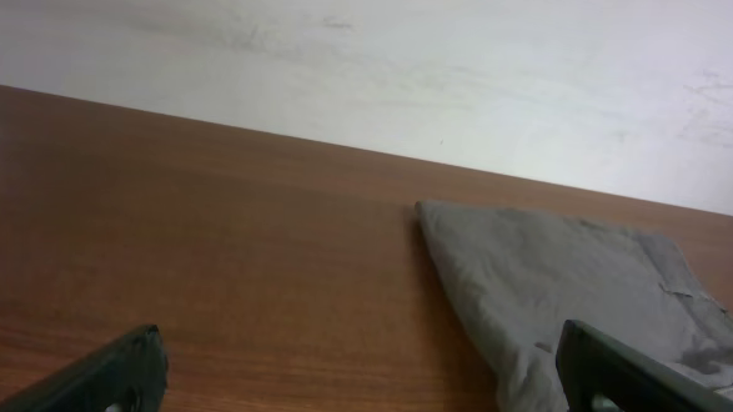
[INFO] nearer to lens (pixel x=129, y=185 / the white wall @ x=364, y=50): pixel x=129, y=185
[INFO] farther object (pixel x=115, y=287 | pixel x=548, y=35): pixel x=548, y=35
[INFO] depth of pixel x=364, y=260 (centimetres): 40.2
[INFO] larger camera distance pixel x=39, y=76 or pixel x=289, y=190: pixel x=39, y=76
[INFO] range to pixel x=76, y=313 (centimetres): 28.8
